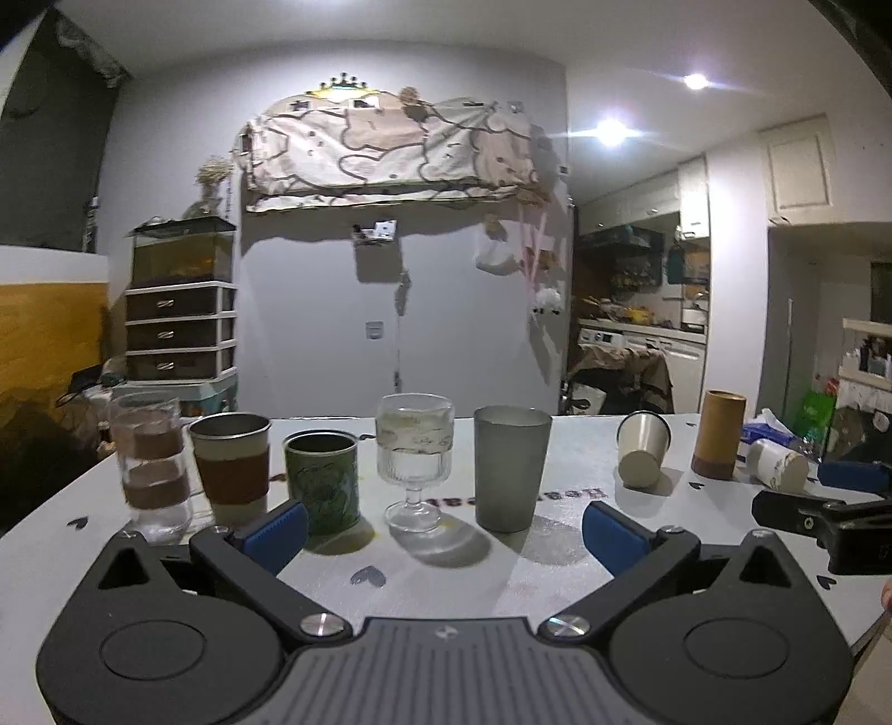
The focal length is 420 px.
Suppose wrapping paper unrolled sideways across the frame reached the grey metal cup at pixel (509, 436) first and the brown tumbler second. Which edge, left or right, did it start at?
=> left
If this photo were mirrored side-to-side, on which side of centre would the brown tumbler be: left or right?
=> left
